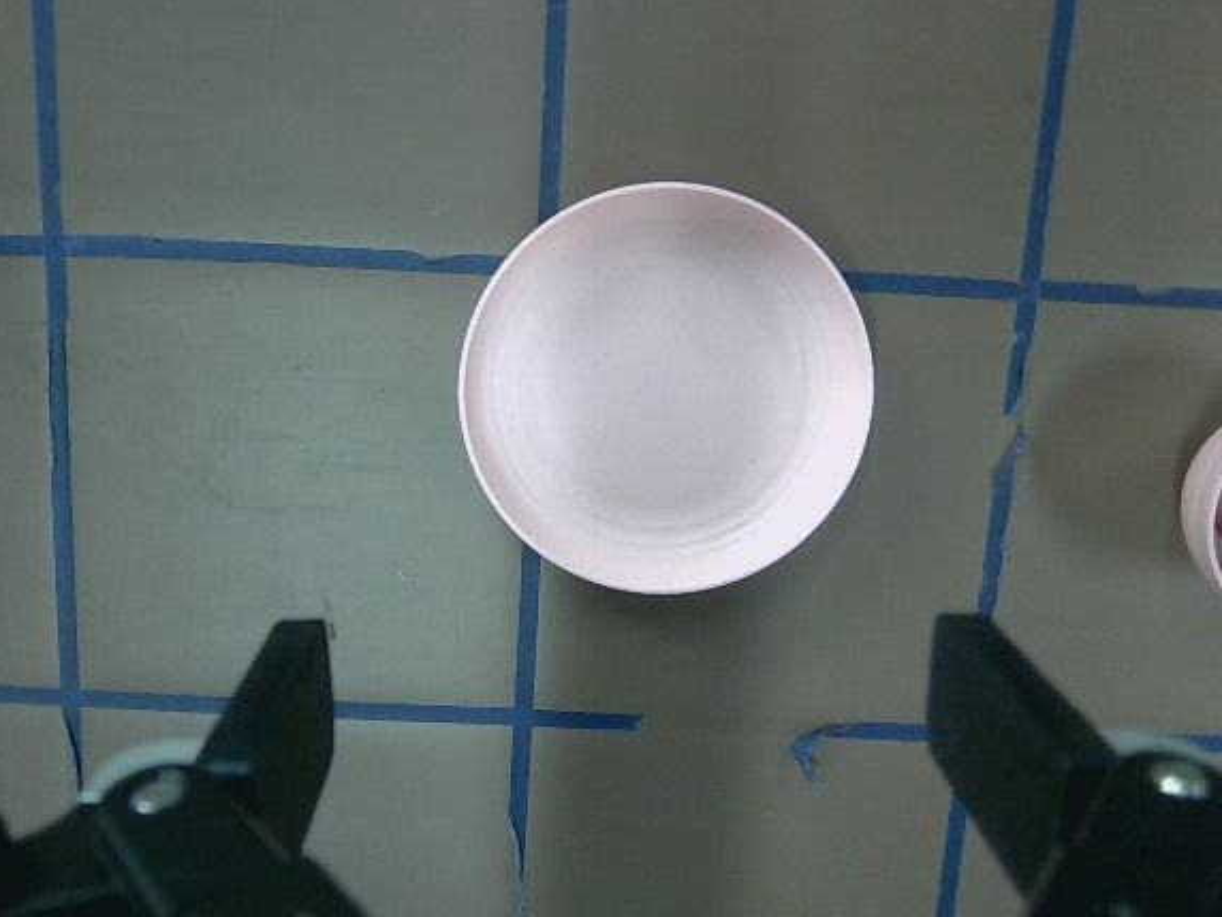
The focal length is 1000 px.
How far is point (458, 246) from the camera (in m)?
0.490
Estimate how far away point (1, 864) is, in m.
0.095
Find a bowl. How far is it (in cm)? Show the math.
Pixel: (669, 381)
Edges: (519, 534), (812, 241)
Size in the image = √((812 − 519)² + (534 − 241)²) = 414 px
Actual size ≈ 19.7 cm
Distance from the camera = focal length × actual size / size in the image = 1000 × 19.7 / 414 = 47.6 cm
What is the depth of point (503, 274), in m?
0.469
